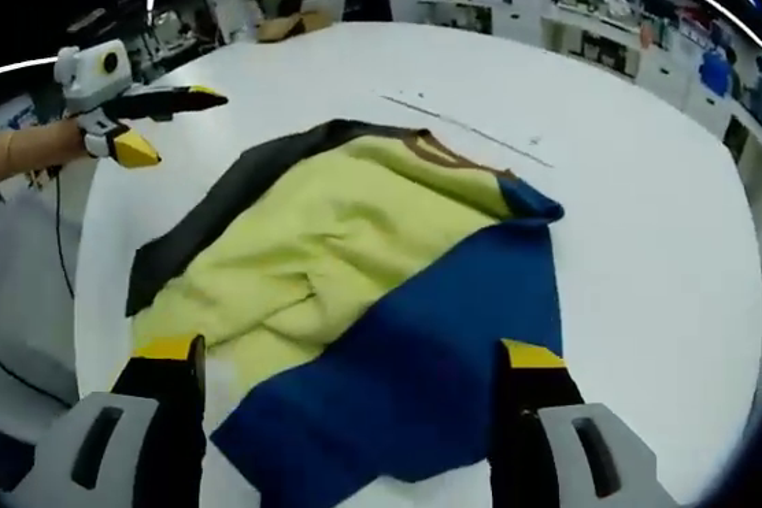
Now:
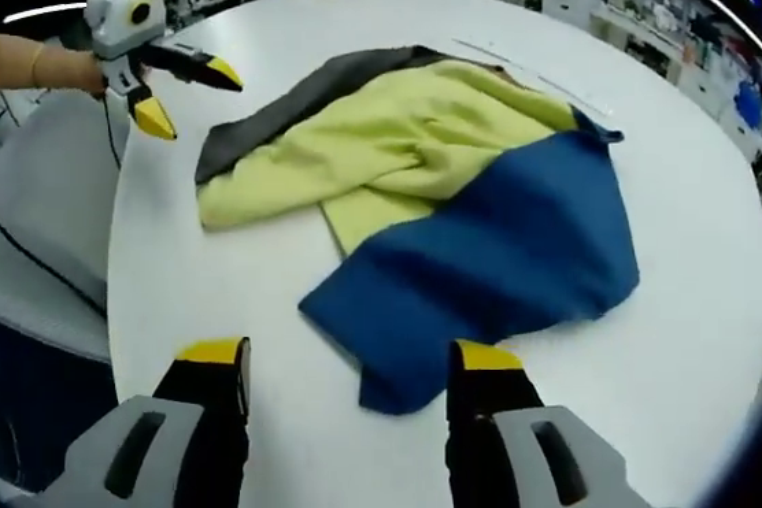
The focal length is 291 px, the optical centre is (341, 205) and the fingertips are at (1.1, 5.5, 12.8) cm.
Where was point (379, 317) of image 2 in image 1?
[269, 456]
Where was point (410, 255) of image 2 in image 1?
[291, 405]
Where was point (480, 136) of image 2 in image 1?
[381, 252]
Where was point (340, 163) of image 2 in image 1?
[236, 301]
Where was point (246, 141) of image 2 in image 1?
[164, 268]
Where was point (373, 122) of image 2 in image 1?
[266, 248]
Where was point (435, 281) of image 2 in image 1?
[314, 428]
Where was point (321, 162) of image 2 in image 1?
[220, 298]
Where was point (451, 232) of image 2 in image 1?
[331, 381]
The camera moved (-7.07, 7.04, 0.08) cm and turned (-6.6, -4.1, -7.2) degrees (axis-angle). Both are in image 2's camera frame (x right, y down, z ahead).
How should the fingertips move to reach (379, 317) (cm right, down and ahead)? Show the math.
Same point in image 1: (269, 456)
Lens distortion: too large to triangulate
Estimated depth ≈ 13.9 cm
Right of the camera ≈ 1.9 cm
Down from the camera ≈ 5.7 cm
Offset = (right, down, depth) - fingertips = (1.9, 5.7, 13.9) - (1.1, 5.5, 12.8) = (0.8, 0.2, 1.1) cm
Between the fingers? maybe
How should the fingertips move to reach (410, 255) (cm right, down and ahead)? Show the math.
Same point in image 1: (291, 405)
Lens distortion: too large to triangulate
Estimated depth ≈ 15.1 cm
Right of the camera ≈ 3.7 cm
Down from the camera ≈ 2.7 cm
Offset = (right, down, depth) - fingertips = (3.7, 2.7, 15.1) - (1.1, 5.5, 12.8) = (2.6, -2.8, 2.3) cm
Between the fingers? no
